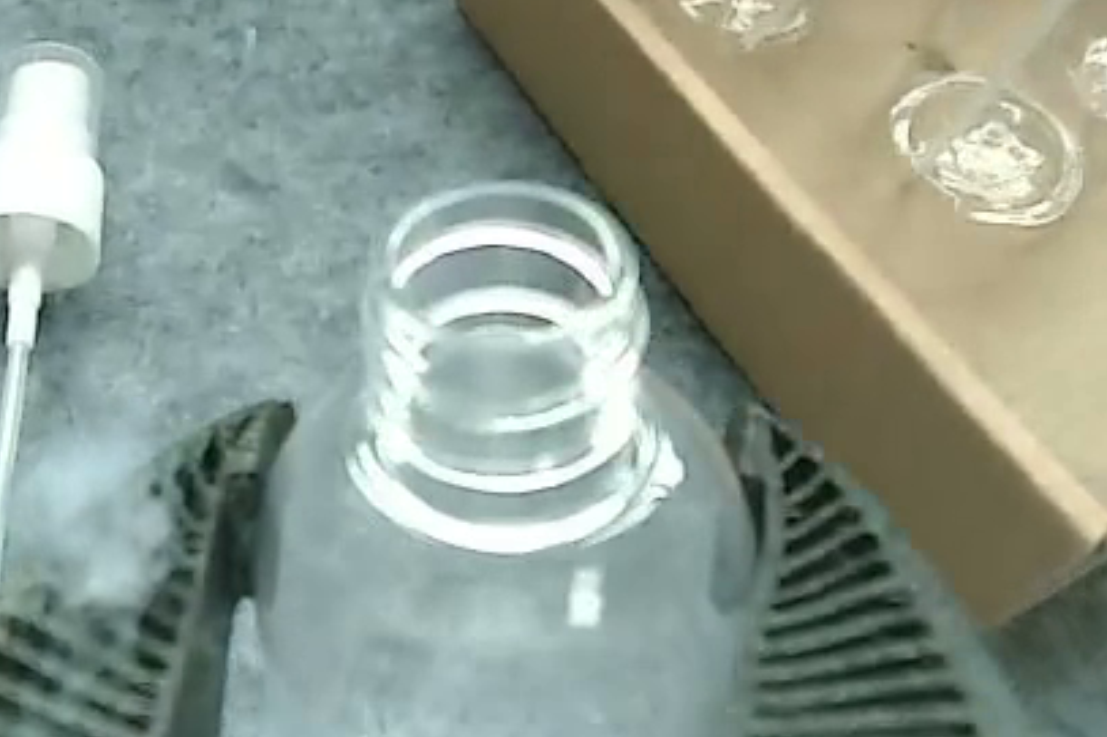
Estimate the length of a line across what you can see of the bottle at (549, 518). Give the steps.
Actual span ≈ 4.2 cm
Endpoints: (267, 518), (749, 518)
Span in pixels = 749 − 267 = 482 px
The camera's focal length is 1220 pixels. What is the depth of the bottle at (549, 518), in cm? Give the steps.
Distance from the camera = focal length × actual span ÷ span in pixels = 1220 × 4.2 ÷ 482 = 10.6 cm
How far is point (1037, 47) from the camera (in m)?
0.257
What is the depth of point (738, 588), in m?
0.101
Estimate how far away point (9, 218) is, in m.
0.193
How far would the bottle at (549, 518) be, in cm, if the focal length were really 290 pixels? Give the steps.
Distance from the camera = focal length × actual span ÷ span in pixels = 290 × 4.2 ÷ 482 = 2.5 cm
